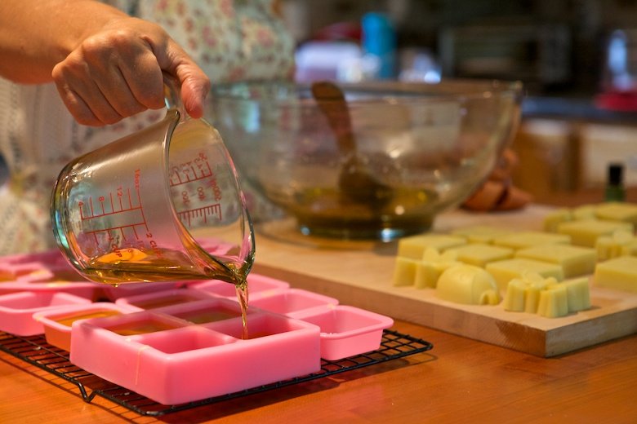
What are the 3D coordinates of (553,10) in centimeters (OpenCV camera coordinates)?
(106, -91, 416)

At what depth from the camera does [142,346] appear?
0.83 metres

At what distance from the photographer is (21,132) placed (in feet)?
5.10

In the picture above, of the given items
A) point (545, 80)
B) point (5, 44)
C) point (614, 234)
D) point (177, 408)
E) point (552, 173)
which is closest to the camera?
point (177, 408)

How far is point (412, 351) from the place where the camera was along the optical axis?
93 cm

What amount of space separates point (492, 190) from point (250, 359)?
3.09 feet

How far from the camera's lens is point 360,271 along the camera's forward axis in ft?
4.17

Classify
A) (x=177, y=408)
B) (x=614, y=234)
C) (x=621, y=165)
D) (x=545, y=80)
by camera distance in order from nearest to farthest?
(x=177, y=408) < (x=614, y=234) < (x=621, y=165) < (x=545, y=80)

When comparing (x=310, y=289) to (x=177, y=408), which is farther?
(x=310, y=289)

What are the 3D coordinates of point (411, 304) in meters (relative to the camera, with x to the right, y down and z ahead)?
(0.11, 0.11, 1.11)

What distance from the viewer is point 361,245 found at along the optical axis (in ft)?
4.76

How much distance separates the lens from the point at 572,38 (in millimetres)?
4062

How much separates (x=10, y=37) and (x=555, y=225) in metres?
0.90

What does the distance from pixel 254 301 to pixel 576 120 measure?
269cm

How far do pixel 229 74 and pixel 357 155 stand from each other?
44 centimetres

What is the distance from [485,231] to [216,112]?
1.58 ft

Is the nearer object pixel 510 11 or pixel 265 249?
pixel 265 249

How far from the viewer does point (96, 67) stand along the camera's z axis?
90cm

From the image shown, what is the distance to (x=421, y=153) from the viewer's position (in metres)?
1.41

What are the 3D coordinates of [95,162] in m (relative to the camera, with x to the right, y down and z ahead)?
(-0.22, -0.05, 0.92)

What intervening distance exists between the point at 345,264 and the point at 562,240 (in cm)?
32

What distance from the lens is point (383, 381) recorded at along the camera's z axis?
0.90m

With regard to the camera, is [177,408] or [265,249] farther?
[265,249]
